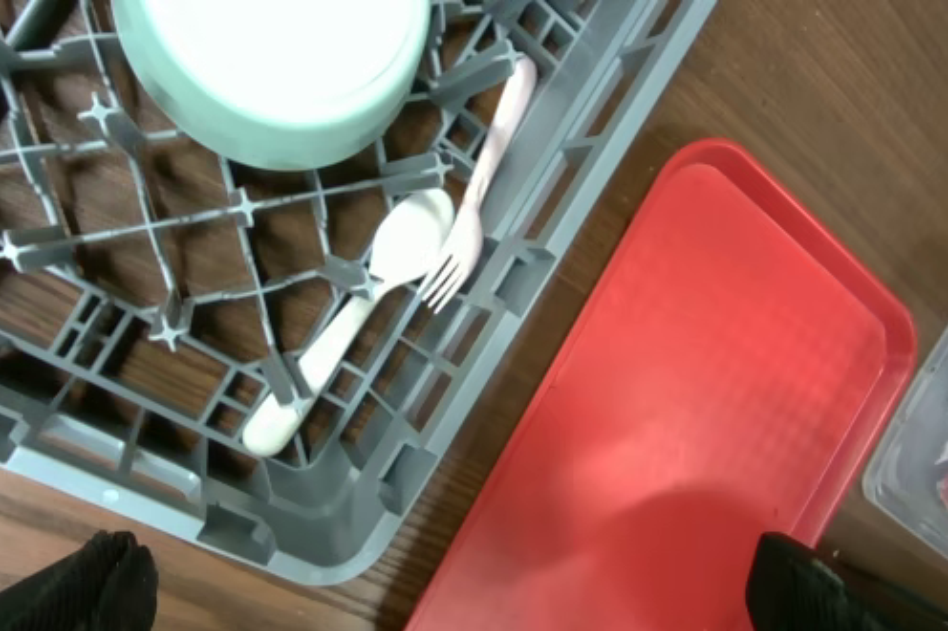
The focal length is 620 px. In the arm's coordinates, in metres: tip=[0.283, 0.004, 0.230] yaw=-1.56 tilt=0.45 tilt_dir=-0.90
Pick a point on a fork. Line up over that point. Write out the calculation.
Fork: pixel (480, 173)
Going straight down, the gripper lands at: (282, 328)
Gap right in the image ≈ 0.095 m
Gap up in the image ≈ 0.078 m
Image right, in the arm's axes = (cos(yaw), sin(yaw)) = (cos(-1.56), sin(-1.56)) = (0.011, -1.000)
Image up, in the arm's axes = (-sin(yaw), cos(yaw)) = (1.000, 0.011)
Move = gap right × image right + gap up × image up = 0.095 × (0.011, -1.000) + 0.078 × (1.000, 0.011) = (0.079, -0.094) m
New position = tip + move = (0.283, 0.004) + (0.079, -0.094) = (0.362, -0.090) m
Length of the move = √(0.079² + (-0.094)²) = 0.123 m
Already lined up (within 0.02 m)? 0.123 ≥ 0.02, so no
